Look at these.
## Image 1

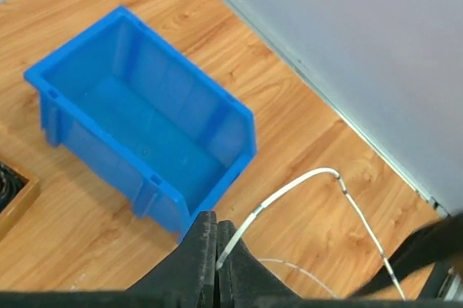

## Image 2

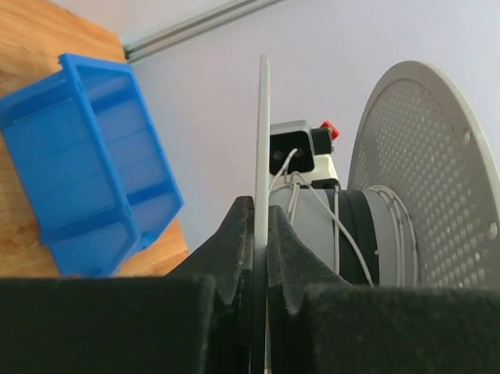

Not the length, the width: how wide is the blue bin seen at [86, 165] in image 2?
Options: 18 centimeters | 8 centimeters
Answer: 18 centimeters
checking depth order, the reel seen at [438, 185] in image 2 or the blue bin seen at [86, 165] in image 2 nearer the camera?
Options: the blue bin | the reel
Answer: the reel
